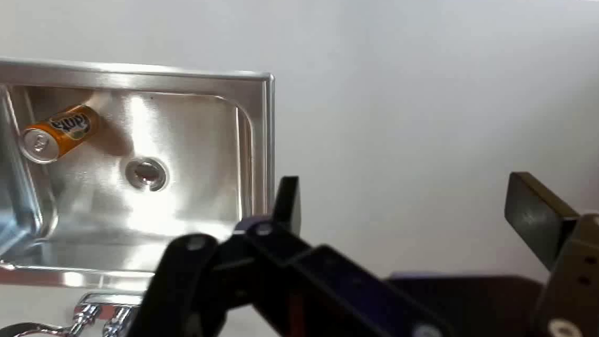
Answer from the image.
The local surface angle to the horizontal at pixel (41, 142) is 4°.
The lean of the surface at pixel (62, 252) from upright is 0°.
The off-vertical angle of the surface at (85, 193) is 84°.
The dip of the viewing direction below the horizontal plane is 64°.
